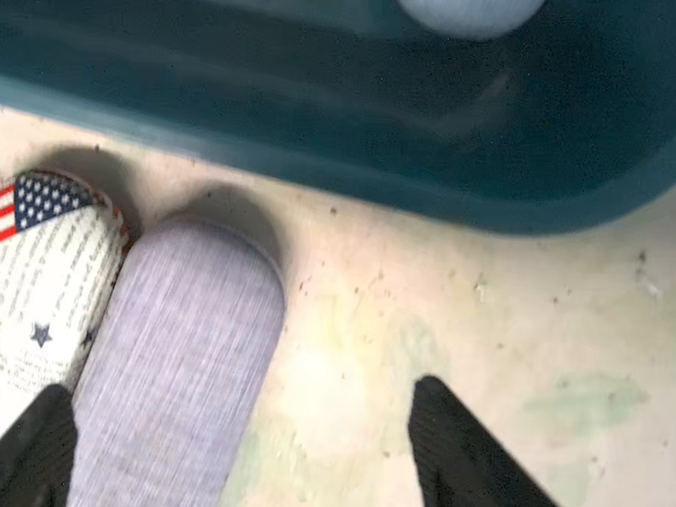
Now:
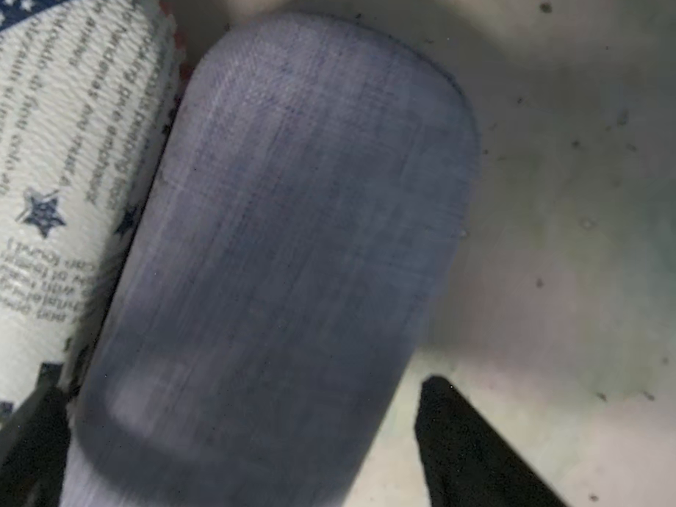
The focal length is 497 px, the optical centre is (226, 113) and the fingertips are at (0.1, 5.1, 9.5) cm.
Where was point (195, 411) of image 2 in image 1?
[120, 451]
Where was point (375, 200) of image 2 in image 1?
[219, 328]
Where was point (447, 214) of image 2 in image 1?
[262, 335]
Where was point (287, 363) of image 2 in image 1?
[172, 422]
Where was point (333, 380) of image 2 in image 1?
[199, 433]
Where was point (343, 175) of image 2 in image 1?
[202, 314]
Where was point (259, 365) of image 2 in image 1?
[156, 423]
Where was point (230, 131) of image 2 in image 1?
[143, 290]
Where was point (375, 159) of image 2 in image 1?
[219, 305]
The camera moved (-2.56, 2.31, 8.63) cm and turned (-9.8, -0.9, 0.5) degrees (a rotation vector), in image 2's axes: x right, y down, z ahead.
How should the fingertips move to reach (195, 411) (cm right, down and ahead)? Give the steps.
Match in image 1: (120, 451)
Lens distortion: small, but non-square pixels can throw off triangulation
Depth ≈ 9.2 cm
Right of the camera ≈ -0.6 cm
Down from the camera ≈ 5.2 cm
Offset = (right, down, depth) - fingertips = (-0.6, 5.2, 9.2) - (0.1, 5.1, 9.5) = (-0.7, 0.1, -0.3) cm
Is that point where the fingertips would close? yes
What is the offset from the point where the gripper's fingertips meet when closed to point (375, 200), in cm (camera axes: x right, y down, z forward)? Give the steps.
Match in image 1: (219, 328)
Lens distortion: small
With the camera's turn undone = (219, 328) rotated by (9.8, 0.9, -0.5) degrees = (228, 233)
Disparity in x = 228 - 375 = -147 px
Pixels from centre = 228 - 226 = 2 px
Depth = (focal length * move right - pixels from centre * move ahead) / disparity = (497 * (-2.56) - 2 * 8.63) / (-147) = (-1272.32 - 17.26) / (-147) = -1289.58 / (-147) = 8.8 cm
Right of the camera = (x - centre x) * depth / focal length = (375 - 226) * 8.8 / 497 = 2.6 cm
Down from the camera = (y - centre y) * depth / focal length = (200 - 113) * 8.8 / 497 = 1.5 cm
Offset = (right, down, depth) - fingertips = (2.6, 1.5, 8.8) - (0.1, 5.1, 9.5) = (2.5, -3.6, -0.7) cm
Is that point where the fingertips would close? no
